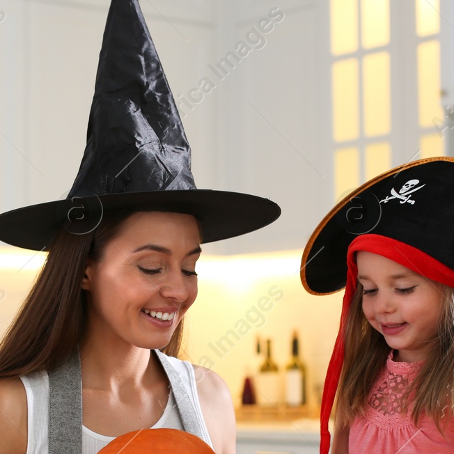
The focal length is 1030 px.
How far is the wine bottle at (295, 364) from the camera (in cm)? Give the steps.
Edge pixels: (294, 330), (294, 407)
Real span ≈ 29.9 cm
Span in the image = 407 - 330 = 77 px
Distance from the camera = focal length * real span / span in the image = 1030 * 29.9 / 77 = 400.0 cm
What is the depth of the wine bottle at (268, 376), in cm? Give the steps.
Edge pixels: (268, 338), (268, 406)
Real span ≈ 27.2 cm
Span in the image = 406 - 338 = 68 px
Distance from the camera = focal length * real span / span in the image = 1030 * 27.2 / 68 = 412.0 cm
